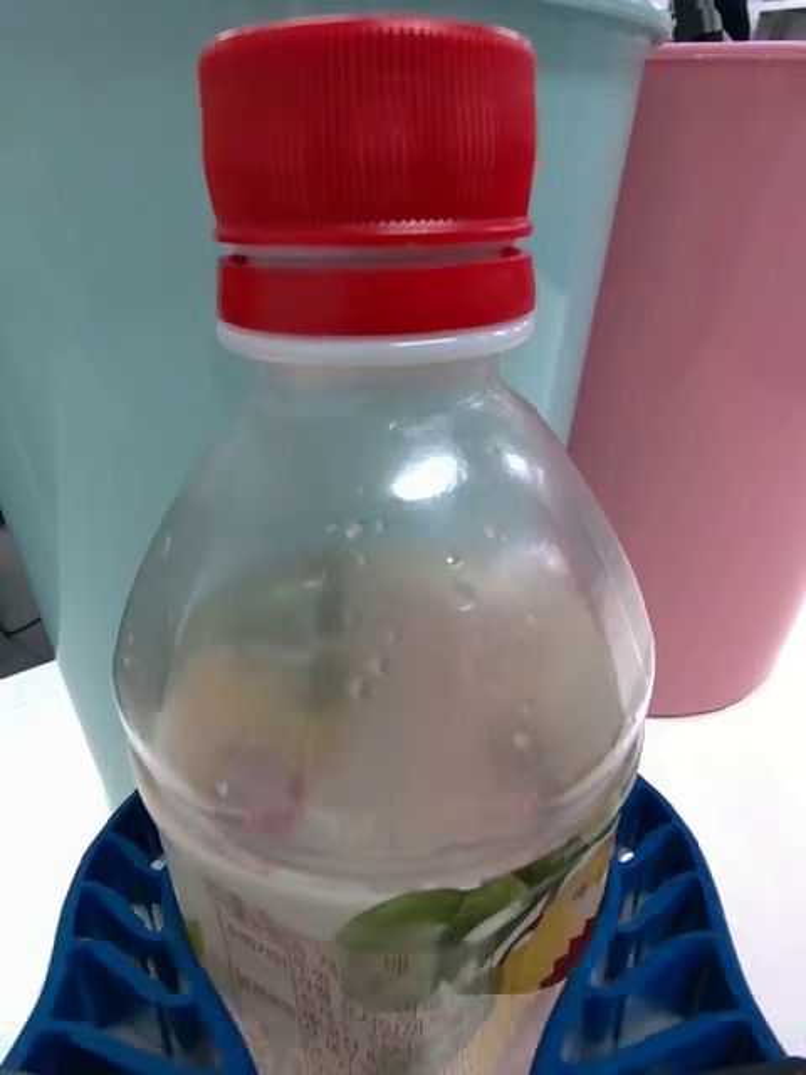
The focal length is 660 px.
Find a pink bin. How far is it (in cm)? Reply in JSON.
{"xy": [692, 405], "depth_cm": 19.7}
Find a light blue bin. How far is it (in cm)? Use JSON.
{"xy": [109, 367], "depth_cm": 10.2}
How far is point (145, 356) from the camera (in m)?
0.10
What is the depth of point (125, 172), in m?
0.09
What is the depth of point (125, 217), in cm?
8.9
